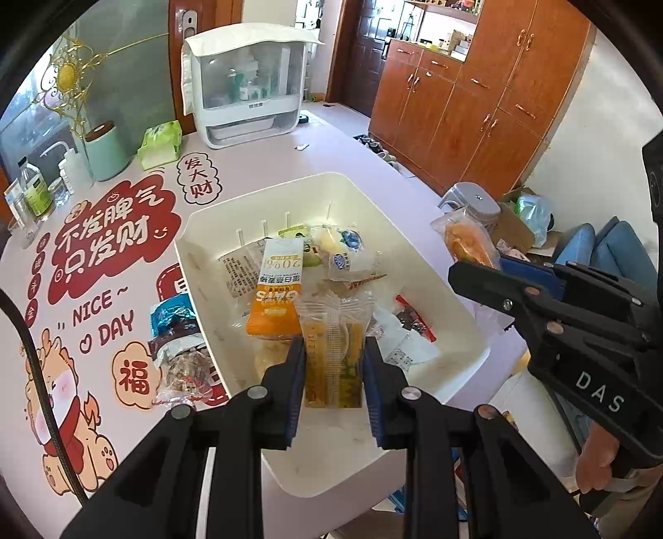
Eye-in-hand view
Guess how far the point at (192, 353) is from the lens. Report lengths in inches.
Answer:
Roughly 9.6 in from the viewpoint.
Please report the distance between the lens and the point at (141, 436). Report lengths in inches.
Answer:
I'd estimate 7.6 in.
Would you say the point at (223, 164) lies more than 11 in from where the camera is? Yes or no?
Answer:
yes
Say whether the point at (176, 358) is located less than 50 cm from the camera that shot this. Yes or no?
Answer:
yes
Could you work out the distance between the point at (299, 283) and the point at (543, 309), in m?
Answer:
That's roughly 0.199 m.
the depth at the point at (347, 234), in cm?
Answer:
The point at (347, 234) sits about 31.2 cm away.
